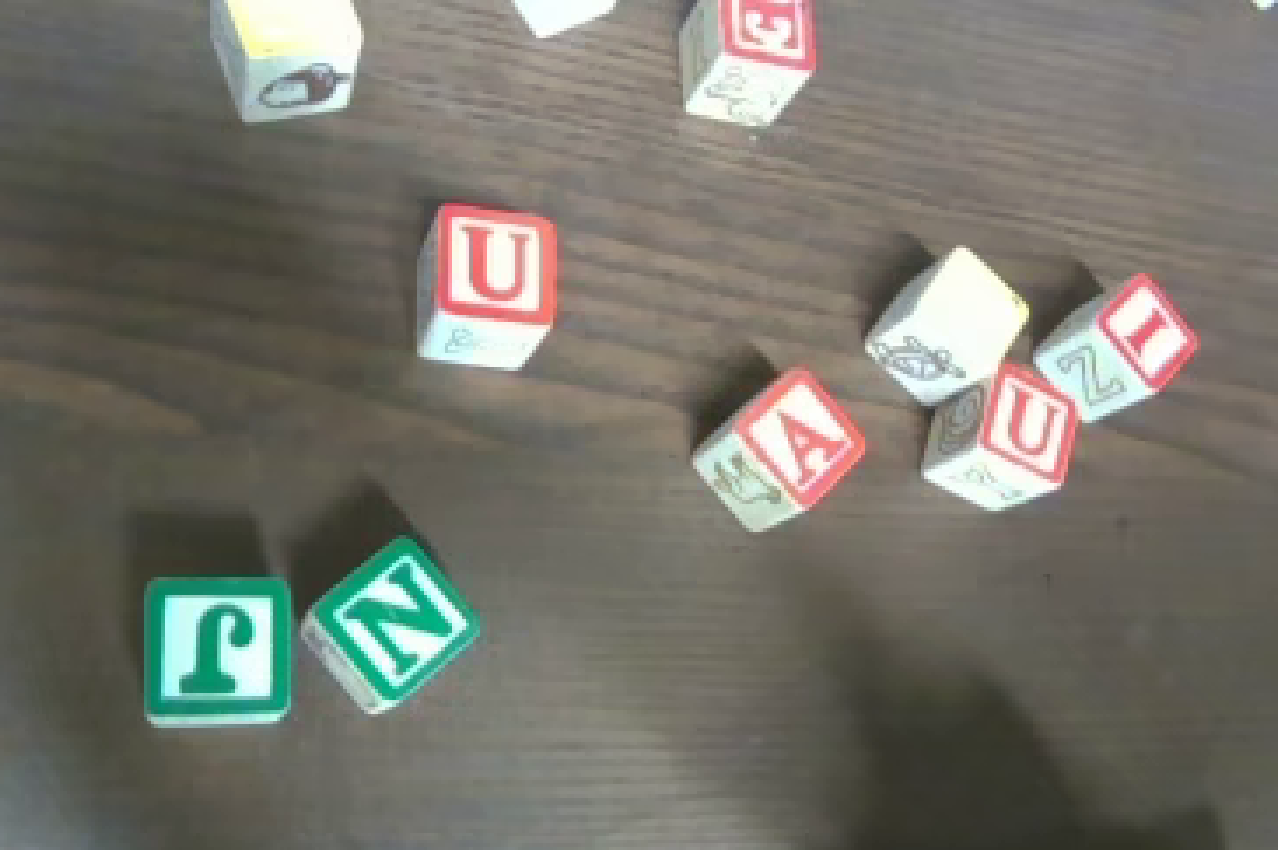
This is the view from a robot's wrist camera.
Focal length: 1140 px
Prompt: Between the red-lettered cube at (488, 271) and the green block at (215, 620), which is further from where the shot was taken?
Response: the red-lettered cube

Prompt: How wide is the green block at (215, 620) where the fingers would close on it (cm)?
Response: 3.1cm

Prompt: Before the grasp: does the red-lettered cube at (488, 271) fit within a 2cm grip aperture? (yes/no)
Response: no

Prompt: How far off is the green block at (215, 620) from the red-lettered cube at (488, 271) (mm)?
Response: 110mm

